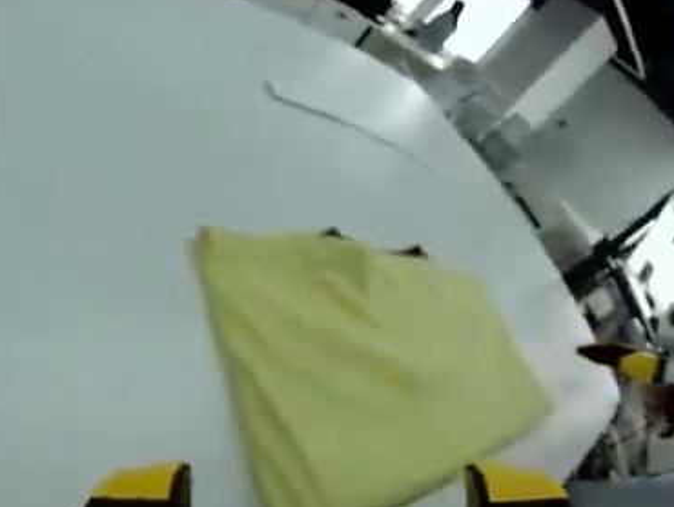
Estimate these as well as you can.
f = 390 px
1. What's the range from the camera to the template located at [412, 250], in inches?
16.4 inches.
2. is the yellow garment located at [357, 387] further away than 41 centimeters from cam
No.
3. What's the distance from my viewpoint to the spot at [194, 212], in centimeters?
27.7 centimeters.
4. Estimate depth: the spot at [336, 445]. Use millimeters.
203 millimeters.
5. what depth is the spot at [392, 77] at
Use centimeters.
110.8 centimeters.
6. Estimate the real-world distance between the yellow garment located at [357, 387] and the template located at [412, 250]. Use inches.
8.1 inches.
